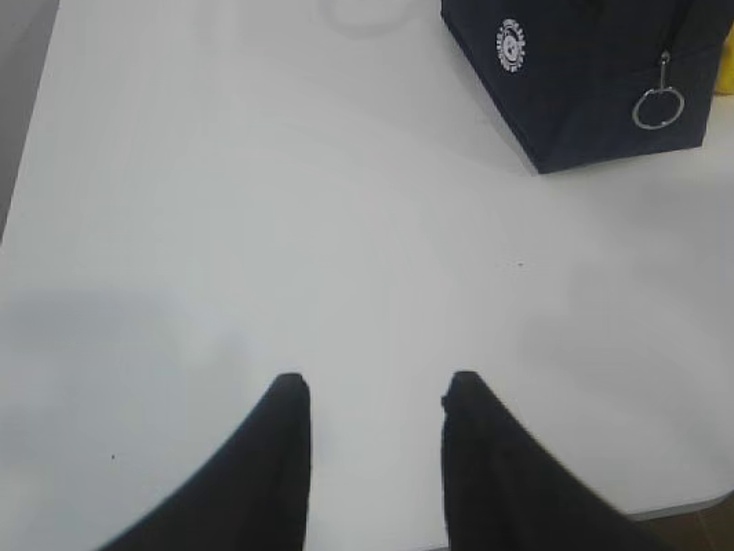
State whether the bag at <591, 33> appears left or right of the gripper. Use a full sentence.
Relative to the end effector, the bag at <591, 33> falls on the right.
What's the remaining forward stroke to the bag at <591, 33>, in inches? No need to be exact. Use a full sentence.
The fingertips would draw even with the bag at <591, 33> after a forward move of 11in.
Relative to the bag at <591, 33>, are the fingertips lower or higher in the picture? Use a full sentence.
The fingertips are lower in the picture.
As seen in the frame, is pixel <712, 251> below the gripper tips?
No.
